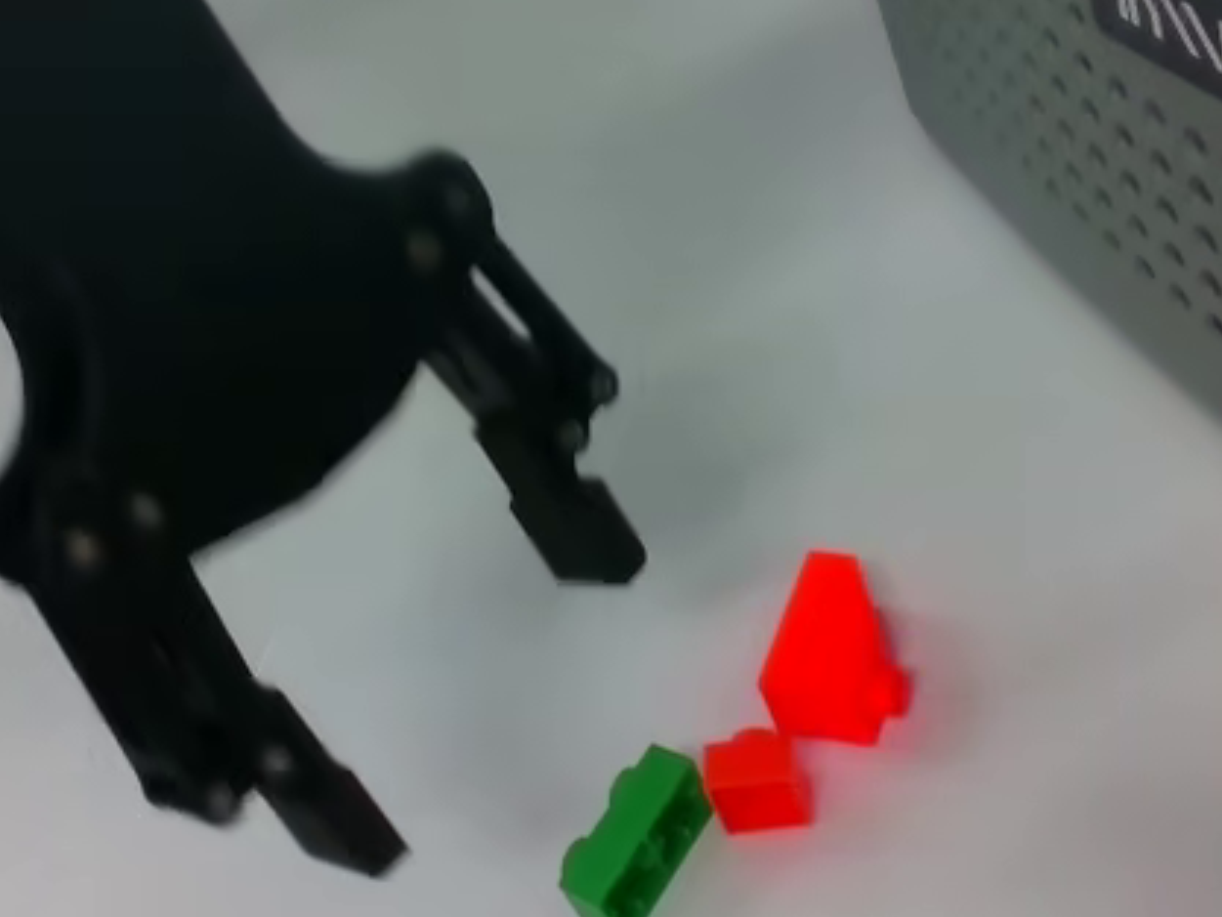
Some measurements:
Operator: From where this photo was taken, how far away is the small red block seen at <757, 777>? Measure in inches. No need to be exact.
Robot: ~12 inches.
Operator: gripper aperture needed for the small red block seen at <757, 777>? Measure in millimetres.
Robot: ~17 millimetres.
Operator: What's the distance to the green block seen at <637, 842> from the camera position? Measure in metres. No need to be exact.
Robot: ~0.30 metres.
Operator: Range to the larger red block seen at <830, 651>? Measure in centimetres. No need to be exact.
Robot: ~31 centimetres.
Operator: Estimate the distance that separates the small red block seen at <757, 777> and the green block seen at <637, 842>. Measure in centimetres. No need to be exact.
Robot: ~2 centimetres.
